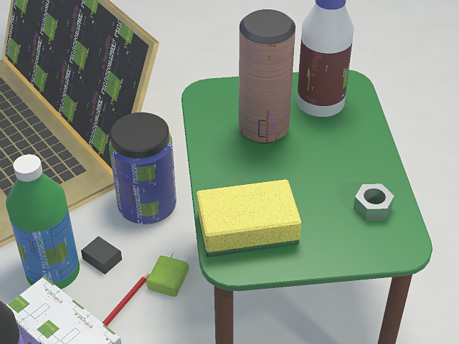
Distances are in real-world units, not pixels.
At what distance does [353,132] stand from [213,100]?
6.17 inches

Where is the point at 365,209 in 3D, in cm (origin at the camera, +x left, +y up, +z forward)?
(-12.7, -3.5, 77.8)

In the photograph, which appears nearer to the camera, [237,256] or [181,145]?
[237,256]

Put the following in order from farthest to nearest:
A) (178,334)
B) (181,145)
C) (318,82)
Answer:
(181,145) → (178,334) → (318,82)

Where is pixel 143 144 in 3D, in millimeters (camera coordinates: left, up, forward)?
(106, 34, 1025)

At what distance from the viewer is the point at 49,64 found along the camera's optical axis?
48.93 inches

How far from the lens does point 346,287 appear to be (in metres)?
1.041

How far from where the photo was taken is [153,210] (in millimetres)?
1092

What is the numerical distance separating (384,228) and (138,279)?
0.385 metres

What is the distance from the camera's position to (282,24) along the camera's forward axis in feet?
2.565

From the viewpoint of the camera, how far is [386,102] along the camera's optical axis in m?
1.292

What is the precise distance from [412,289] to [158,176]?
347 mm

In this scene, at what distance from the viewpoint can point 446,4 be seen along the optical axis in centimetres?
148.2

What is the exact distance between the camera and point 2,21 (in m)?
1.449

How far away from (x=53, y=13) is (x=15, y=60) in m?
0.145

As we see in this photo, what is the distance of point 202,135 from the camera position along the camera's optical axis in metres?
0.871

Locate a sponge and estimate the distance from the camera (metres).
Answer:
(248,218), 0.746 metres

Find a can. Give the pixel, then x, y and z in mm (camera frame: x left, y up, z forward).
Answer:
(265, 74), at (-34, 92, 794)

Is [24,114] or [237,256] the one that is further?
[24,114]
